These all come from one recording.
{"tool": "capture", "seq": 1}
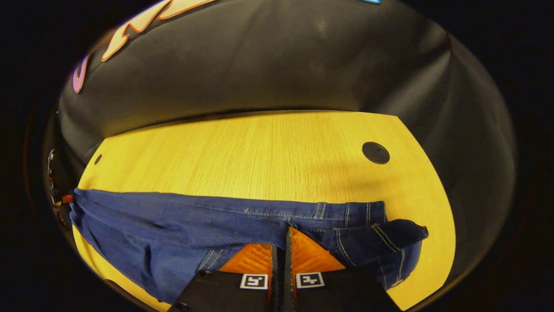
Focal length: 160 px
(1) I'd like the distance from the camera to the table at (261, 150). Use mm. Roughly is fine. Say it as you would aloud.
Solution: two hundred forty-five millimetres
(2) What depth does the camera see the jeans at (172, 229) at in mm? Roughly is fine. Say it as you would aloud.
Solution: one hundred forty-five millimetres
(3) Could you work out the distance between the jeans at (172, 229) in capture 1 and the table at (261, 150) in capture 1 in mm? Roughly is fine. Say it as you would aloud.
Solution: one hundred eighty-five millimetres
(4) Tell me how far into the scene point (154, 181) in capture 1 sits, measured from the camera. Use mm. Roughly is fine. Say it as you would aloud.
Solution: two hundred two millimetres
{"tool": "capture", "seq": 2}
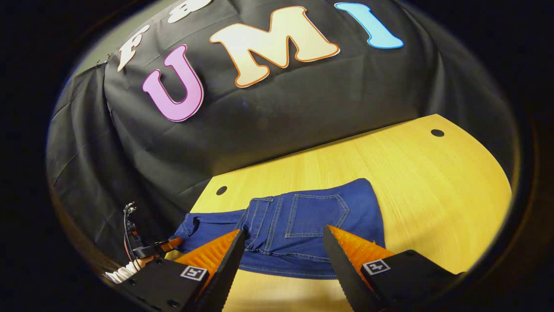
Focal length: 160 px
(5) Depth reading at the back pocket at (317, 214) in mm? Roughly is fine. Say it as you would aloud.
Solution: three hundred twelve millimetres
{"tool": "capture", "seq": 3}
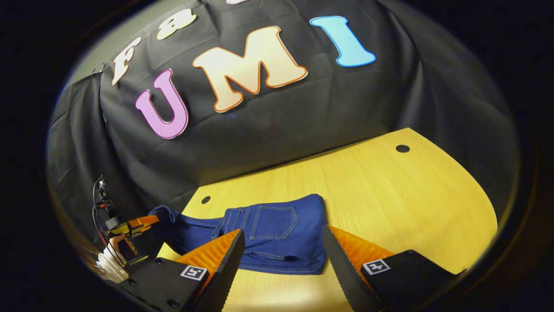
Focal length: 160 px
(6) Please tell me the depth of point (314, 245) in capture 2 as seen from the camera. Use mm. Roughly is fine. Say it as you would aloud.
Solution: two hundred forty-nine millimetres
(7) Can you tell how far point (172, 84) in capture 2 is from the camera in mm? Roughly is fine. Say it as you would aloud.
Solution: three hundred eighty-seven millimetres
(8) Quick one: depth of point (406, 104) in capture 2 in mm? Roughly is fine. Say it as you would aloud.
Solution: three hundred seventy-seven millimetres
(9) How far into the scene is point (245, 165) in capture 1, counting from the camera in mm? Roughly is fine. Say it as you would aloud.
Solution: two hundred twenty-six millimetres
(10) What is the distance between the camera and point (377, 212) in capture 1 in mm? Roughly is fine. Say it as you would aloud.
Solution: one hundred fifty-eight millimetres
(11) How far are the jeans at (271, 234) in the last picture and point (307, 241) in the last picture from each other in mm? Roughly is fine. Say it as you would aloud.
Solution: ninety-seven millimetres
